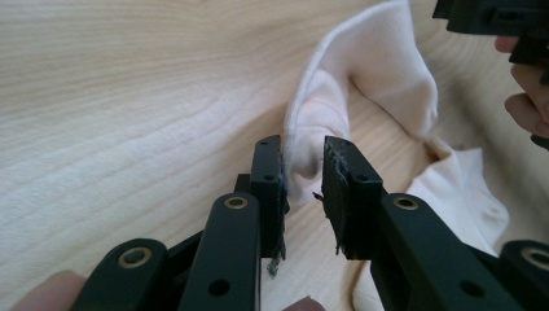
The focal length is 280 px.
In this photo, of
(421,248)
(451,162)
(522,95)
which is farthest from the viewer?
(522,95)

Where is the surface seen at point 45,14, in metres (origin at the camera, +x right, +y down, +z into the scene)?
(-0.081, -0.050, 0.099)

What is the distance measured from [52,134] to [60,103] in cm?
1.1

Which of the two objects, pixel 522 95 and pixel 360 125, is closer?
pixel 360 125

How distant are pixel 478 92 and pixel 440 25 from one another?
0.266ft

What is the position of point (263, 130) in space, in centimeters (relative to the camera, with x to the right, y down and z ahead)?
(-0.5, -1.2, 13.2)

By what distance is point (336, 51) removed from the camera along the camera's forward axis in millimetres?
137

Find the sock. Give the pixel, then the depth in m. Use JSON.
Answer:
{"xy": [361, 83], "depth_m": 0.176}

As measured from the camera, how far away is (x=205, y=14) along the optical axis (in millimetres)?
136

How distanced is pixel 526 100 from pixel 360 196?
225 mm

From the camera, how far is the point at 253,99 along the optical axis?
0.442 ft

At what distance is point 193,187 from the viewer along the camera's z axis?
0.352 ft

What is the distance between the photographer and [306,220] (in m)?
0.129

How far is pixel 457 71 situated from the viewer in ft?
0.914

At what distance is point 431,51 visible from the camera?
0.854ft

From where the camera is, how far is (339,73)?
6.43 inches

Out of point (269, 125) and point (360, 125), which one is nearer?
point (269, 125)

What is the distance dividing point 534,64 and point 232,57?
0.679 feet
